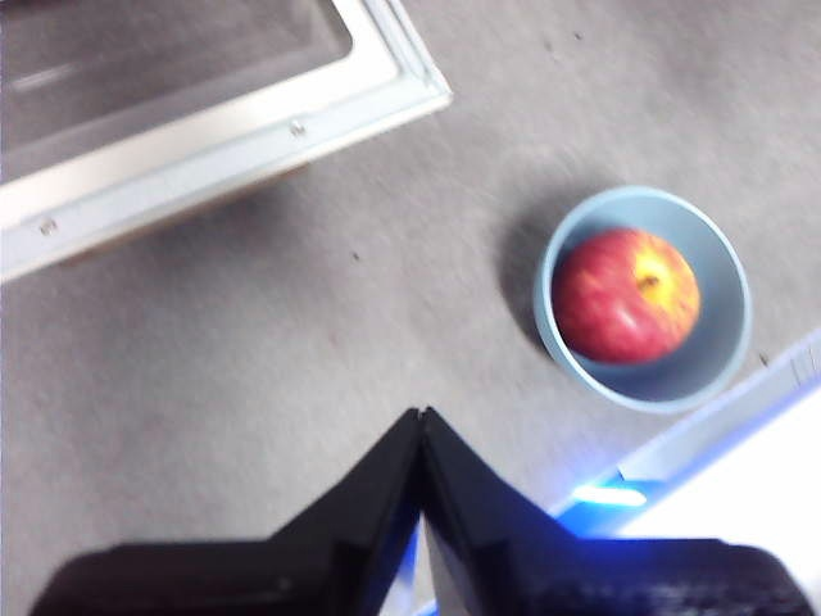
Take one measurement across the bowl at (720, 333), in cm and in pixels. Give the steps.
Physical span ≈ 11.9 cm
Edges: (553, 233), (739, 366)
Span in pixels = √((739 - 553)² + (366 - 233)²) = 229 px
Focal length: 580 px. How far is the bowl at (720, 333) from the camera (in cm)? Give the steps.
Depth = focal length · physical span / span in pixels = 580 · 11.9 / 229 = 30.1 cm
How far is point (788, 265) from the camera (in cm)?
39.8
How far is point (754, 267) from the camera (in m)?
0.392
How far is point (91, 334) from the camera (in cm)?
29.6
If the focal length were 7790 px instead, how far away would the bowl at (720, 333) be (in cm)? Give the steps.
Depth = focal length · physical span / span in pixels = 7790 · 11.9 / 229 = 404.8 cm
